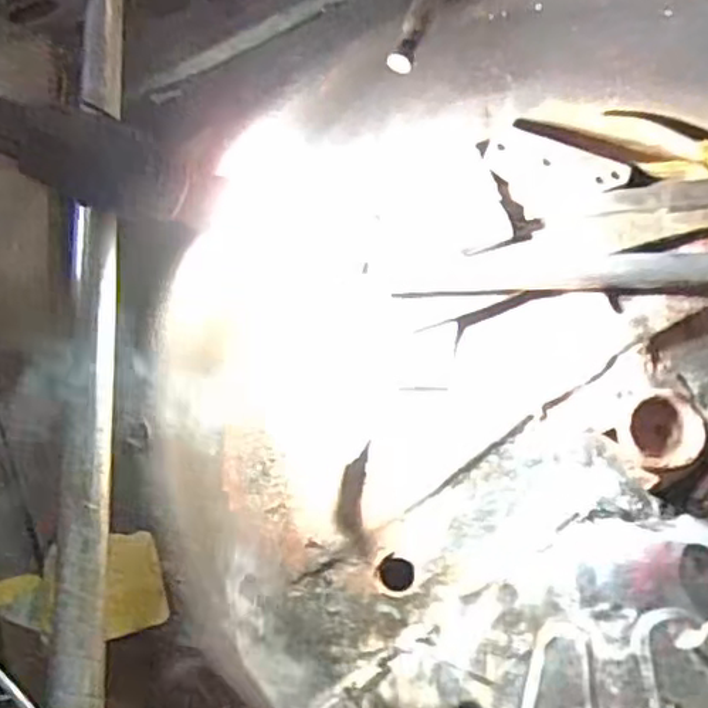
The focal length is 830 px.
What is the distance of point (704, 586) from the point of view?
570 mm

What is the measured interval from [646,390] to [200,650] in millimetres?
356

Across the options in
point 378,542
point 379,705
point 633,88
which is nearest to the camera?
point 379,705

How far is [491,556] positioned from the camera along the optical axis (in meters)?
0.59

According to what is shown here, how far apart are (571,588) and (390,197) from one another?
1.077 ft

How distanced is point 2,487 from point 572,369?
0.42 m

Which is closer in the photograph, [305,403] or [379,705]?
[379,705]

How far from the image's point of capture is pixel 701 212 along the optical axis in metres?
0.68

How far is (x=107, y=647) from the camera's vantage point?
0.43 m

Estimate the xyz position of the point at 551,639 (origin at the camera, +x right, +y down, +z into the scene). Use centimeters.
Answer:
(13.1, 19.0, 56.4)

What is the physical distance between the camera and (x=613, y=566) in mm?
575

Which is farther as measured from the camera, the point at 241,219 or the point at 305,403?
the point at 305,403

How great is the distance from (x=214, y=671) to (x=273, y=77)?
0.40 metres

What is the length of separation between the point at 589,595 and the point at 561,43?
1.415 feet

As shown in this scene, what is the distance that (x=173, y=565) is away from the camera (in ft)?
1.52

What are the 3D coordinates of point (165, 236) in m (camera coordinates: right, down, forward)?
(-0.121, -0.075, 0.528)

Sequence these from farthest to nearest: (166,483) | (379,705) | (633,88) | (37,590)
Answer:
(633,88)
(379,705)
(166,483)
(37,590)

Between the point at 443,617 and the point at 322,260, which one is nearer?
the point at 443,617

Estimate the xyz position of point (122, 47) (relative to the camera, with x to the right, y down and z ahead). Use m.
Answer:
(-0.170, -0.226, 0.603)

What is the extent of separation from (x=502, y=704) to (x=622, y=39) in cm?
51.3

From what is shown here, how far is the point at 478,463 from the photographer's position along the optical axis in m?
0.61

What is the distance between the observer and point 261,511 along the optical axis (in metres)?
0.61

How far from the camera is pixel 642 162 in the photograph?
2.300 feet
